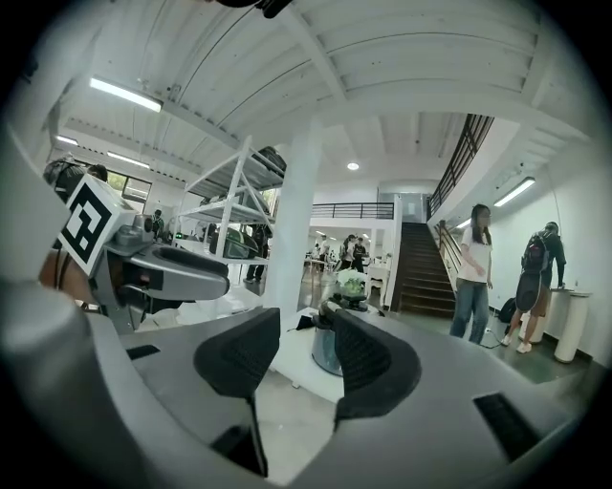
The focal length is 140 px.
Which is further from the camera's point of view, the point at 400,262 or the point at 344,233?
the point at 344,233

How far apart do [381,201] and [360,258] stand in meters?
3.803

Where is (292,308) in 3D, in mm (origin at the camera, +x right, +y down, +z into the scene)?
(-149, 659, 1290)

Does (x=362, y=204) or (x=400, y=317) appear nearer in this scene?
(x=400, y=317)

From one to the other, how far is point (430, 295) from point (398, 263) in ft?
3.575

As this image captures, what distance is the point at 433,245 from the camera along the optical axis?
3.740 meters

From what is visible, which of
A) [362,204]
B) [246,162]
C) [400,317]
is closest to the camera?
[246,162]

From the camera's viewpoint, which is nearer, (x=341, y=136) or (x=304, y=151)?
(x=304, y=151)

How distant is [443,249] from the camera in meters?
3.322

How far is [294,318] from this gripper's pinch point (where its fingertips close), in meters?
0.885

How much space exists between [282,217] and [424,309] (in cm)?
290.7

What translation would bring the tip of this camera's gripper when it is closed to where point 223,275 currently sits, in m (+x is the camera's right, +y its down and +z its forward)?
(-0.080, -0.016, 0.029)

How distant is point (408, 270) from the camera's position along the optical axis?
3.091 metres

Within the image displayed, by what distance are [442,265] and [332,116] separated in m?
4.126

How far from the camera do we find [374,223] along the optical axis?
6.376 metres

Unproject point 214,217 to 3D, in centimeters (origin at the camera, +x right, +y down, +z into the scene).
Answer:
(-121.5, -28.9, 169.4)

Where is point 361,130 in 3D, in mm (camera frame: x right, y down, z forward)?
(2199, -4448, 4890)

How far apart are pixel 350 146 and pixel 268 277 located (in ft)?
23.116

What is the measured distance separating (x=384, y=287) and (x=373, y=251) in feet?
12.408

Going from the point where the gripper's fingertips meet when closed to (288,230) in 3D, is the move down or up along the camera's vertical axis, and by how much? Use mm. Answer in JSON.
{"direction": "up", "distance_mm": 128}

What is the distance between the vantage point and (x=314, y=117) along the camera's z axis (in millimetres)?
1302

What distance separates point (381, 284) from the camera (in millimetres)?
2920

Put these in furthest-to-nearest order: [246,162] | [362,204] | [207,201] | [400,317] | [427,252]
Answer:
[362,204]
[427,252]
[400,317]
[207,201]
[246,162]

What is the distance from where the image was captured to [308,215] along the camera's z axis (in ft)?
4.484

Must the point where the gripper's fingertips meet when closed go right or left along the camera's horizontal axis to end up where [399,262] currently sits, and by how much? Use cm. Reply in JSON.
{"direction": "right", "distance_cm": 166.2}

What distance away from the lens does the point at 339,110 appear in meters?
1.196

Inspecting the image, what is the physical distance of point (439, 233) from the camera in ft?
11.955
